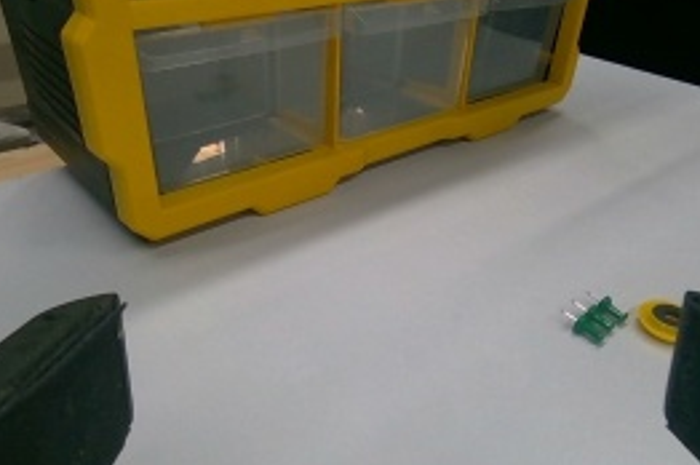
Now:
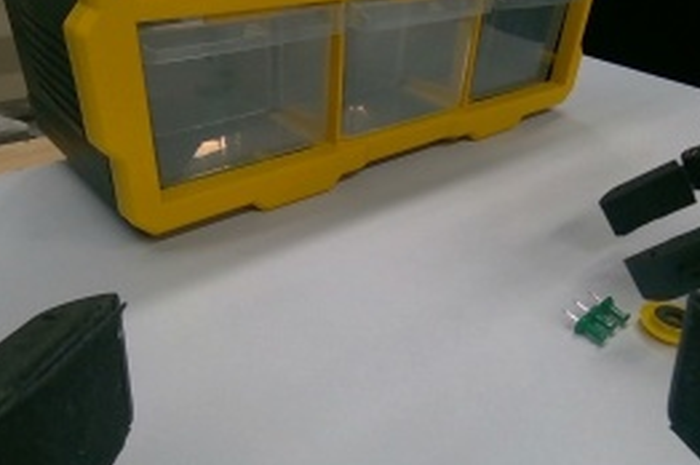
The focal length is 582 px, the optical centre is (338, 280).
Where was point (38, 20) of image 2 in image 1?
[36, 29]
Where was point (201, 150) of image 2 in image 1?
[200, 156]
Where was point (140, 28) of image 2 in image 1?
[137, 35]
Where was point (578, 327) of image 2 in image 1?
[576, 327]
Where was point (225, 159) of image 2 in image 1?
[224, 164]
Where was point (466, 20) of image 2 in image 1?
[462, 21]
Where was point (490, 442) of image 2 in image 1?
[488, 442]
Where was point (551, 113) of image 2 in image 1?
[549, 113]
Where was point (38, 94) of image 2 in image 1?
[37, 102]
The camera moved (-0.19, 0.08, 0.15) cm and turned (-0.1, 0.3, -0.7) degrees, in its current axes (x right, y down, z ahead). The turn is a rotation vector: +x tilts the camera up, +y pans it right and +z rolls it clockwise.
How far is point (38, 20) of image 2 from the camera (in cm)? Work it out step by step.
In image 1: (36, 29)
Lens distortion: small
Corrected for the turn = (36, 29) rotated by (0.1, -0.3, 0.7) degrees = (35, 23)
Parallax in x = 35 - 38 = -3 px, too small to triangulate
Depth ≈ 29.0 cm
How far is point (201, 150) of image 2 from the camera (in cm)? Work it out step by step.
In image 1: (200, 156)
Lens distortion: small
Corrected for the turn = (200, 156) rotated by (0.1, -0.3, 0.7) degrees = (198, 153)
Parallax in x = 198 - 201 = -3 px, too small to triangulate
Depth ≈ 30.7 cm
